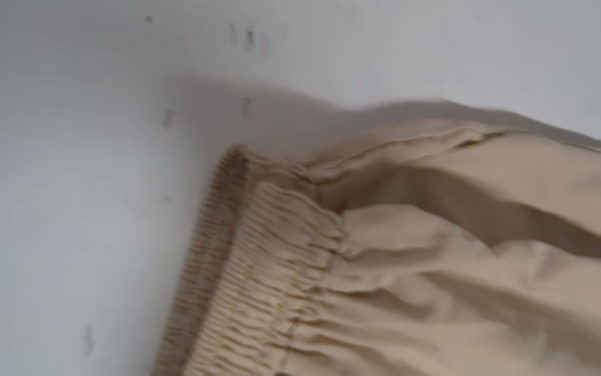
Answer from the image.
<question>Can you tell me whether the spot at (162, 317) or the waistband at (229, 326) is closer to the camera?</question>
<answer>the waistband at (229, 326)</answer>
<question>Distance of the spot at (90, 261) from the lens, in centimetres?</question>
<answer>21.5 centimetres</answer>
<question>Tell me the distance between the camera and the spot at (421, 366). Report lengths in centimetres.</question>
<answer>20.5 centimetres</answer>
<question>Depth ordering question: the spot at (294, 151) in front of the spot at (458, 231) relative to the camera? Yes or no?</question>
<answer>no</answer>
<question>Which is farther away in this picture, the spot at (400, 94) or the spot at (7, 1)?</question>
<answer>the spot at (400, 94)</answer>
